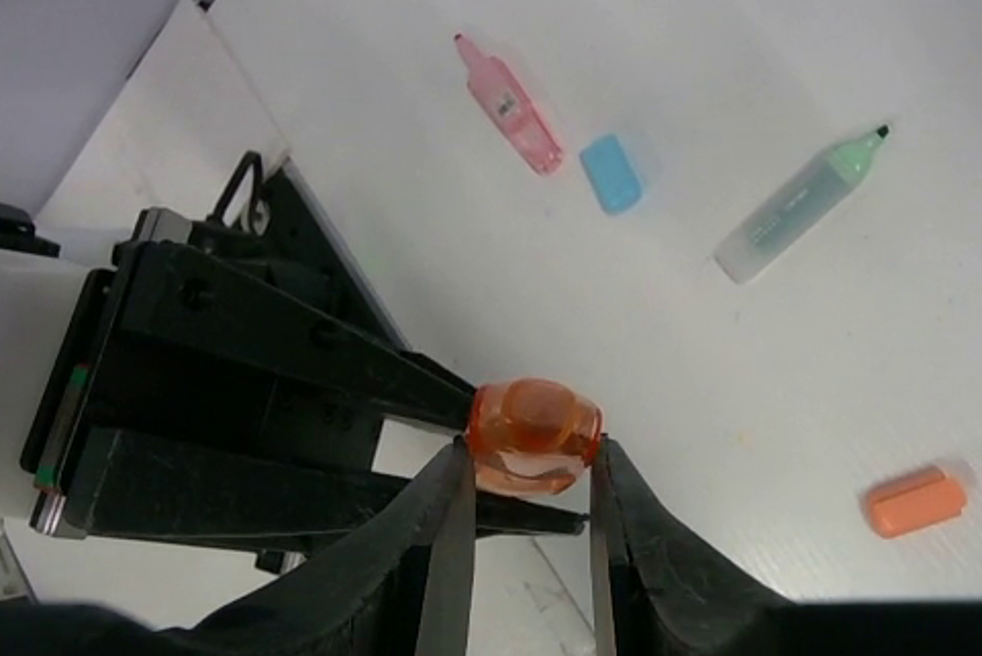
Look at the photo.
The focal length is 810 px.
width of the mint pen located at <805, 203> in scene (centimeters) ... 2.6
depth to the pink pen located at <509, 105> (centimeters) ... 48.6
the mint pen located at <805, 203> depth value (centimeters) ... 40.4
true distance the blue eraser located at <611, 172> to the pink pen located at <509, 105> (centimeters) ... 8.5
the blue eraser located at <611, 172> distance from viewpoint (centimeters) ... 44.9
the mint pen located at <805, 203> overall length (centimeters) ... 10.5
